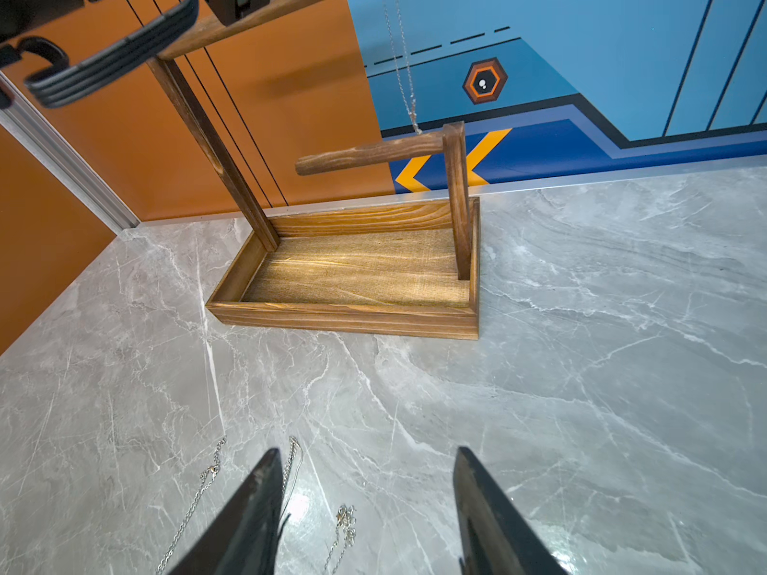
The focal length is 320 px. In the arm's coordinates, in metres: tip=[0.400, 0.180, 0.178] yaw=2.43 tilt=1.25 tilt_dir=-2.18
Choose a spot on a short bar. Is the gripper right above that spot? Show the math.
Short bar: pixel (367, 152)
Spot straight below the gripper: (443, 549)
Offset right in the picture ≈ -0.009 m
Offset up in the picture ≈ 0.225 m
Picture right, in the arm's axes = (cos(yaw), sin(yaw)) = (cos(2.43), sin(2.43)) = (-0.757, 0.653)
Picture up, in the arm's axes = (-sin(yaw), cos(yaw)) = (-0.653, -0.757)
Move = offset right × picture right + offset up × picture up = -0.009 × (-0.757, 0.653) + 0.225 × (-0.653, -0.757) = (-0.140, -0.176) m
Goal = tip + move = (0.400, 0.180) + (-0.140, -0.176) = (0.260, 0.004) m
Length of the move = √((-0.140)² + (-0.176)²) = 0.225 m
Lined up (within 0.02 m)? 0.225 ≥ 0.02, so no
